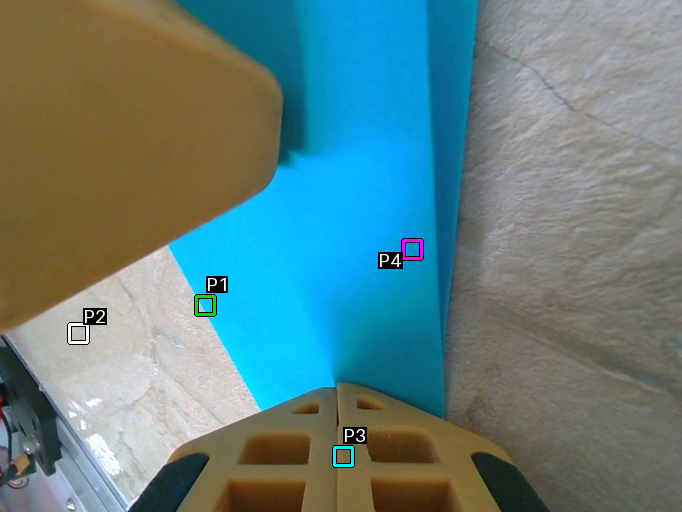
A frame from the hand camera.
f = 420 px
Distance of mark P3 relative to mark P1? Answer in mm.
62 millimetres
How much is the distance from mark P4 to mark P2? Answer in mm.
198 millimetres
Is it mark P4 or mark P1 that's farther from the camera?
Mark P1
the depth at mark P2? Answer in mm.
203 millimetres
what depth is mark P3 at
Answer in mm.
63 millimetres
